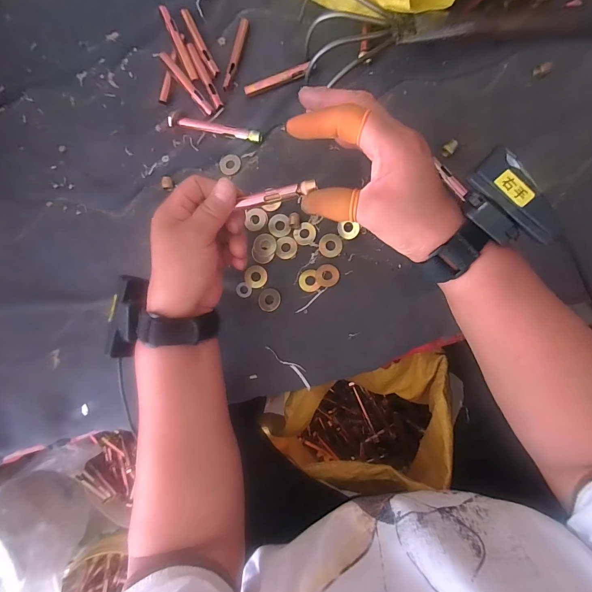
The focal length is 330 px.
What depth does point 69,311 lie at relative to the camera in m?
0.378

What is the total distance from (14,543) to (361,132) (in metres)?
0.704

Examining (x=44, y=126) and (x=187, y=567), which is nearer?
(x=187, y=567)

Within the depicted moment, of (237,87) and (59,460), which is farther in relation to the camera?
(59,460)

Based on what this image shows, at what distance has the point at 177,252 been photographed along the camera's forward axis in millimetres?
244

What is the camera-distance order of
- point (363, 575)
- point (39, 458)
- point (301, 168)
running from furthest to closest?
point (39, 458) → point (301, 168) → point (363, 575)

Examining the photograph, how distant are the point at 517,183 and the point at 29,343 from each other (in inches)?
19.23

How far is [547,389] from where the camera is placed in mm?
232

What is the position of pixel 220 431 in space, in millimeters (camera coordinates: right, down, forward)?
(-68, 122, 294)

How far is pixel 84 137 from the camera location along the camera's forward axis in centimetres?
39.2

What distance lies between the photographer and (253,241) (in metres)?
0.352

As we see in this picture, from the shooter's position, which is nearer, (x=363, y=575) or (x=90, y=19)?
(x=363, y=575)

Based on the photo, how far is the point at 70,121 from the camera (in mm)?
394

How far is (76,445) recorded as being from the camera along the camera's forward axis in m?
0.533

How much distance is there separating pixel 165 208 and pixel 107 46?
0.292 metres

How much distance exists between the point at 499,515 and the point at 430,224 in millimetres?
227

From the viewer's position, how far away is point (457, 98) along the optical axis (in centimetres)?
34.3

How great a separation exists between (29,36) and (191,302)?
453 mm

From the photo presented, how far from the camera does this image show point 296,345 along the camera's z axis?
0.337m

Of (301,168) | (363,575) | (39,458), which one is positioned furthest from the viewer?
(39,458)

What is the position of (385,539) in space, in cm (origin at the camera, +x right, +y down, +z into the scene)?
(7.3, 19.7, 26.3)

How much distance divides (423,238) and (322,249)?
133mm

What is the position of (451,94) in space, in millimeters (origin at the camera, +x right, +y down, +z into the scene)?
(164, -214, 345)
